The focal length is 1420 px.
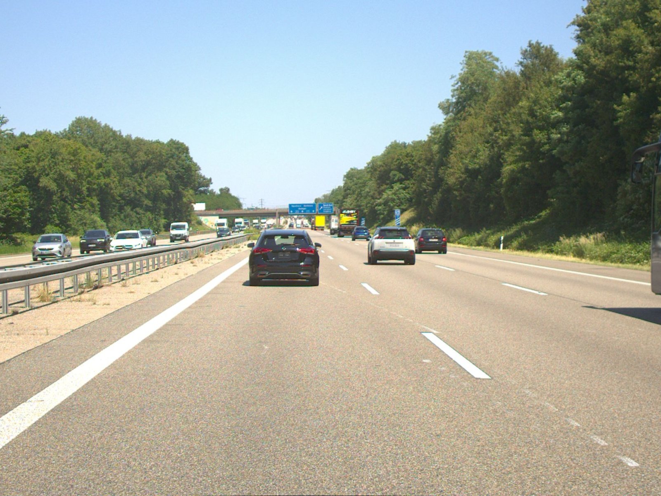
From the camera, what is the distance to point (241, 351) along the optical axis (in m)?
16.3

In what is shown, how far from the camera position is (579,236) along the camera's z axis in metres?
75.9

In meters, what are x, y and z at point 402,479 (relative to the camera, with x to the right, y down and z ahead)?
(0.43, 1.36, 8.40)

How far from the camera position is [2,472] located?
28.1ft

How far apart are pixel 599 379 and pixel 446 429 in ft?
12.9

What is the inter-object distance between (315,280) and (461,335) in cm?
1459

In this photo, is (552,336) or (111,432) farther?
(552,336)

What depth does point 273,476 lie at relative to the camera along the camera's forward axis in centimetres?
834

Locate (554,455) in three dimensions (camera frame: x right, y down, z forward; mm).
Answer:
(1447, 1335, 9189)

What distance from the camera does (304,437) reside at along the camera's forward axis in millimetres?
9860

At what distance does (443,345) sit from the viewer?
17313 mm

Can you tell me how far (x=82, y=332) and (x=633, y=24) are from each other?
213ft

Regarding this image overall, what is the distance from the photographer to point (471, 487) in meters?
8.09

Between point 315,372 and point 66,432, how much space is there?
178 inches

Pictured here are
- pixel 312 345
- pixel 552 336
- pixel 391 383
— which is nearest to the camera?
pixel 391 383

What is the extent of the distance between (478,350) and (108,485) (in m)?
9.32

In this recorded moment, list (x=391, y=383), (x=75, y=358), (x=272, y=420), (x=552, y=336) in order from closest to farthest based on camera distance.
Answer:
(x=272, y=420)
(x=391, y=383)
(x=75, y=358)
(x=552, y=336)

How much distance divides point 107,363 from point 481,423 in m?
5.41

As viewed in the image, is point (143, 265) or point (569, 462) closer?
point (569, 462)

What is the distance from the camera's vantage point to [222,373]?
14.0m

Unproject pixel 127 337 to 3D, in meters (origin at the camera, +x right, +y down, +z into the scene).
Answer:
(-2.61, 1.14, 18.20)

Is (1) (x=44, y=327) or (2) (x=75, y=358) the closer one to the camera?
(2) (x=75, y=358)

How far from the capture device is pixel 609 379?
1376 centimetres
